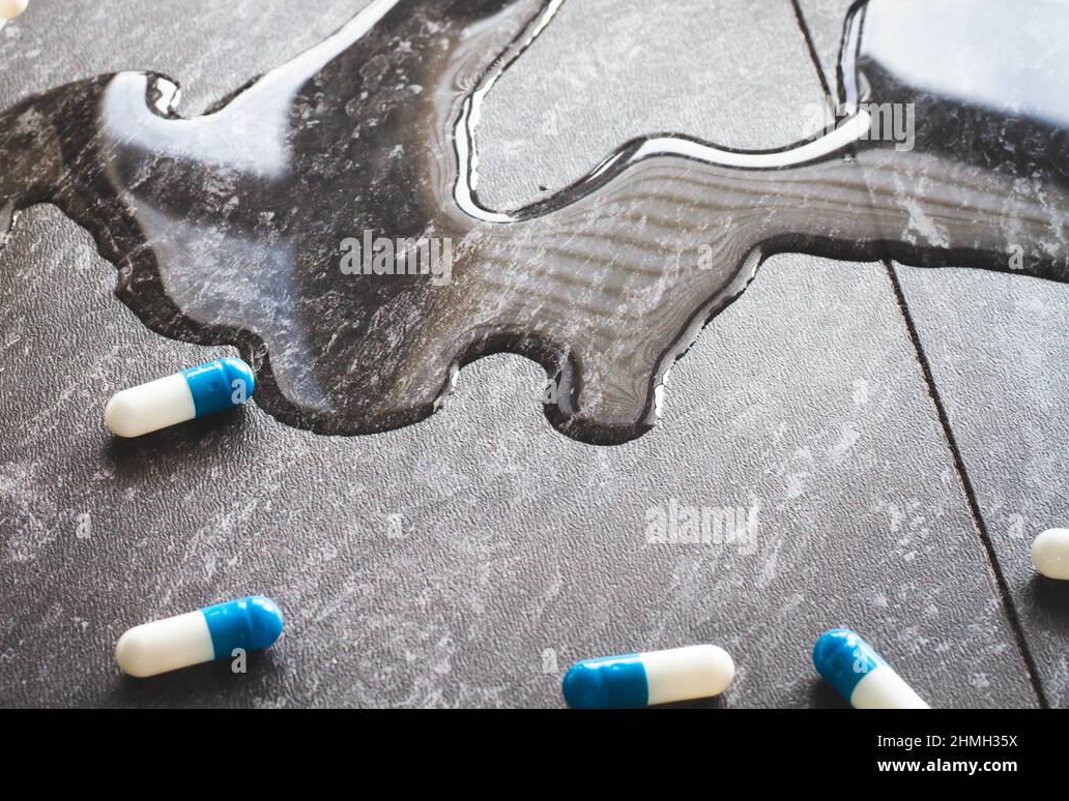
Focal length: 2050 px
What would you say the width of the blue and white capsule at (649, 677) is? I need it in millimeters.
6 mm
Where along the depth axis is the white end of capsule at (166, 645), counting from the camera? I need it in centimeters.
23.1 cm
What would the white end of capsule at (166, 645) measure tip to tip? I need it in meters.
0.011 m
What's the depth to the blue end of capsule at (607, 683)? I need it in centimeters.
22.8 cm
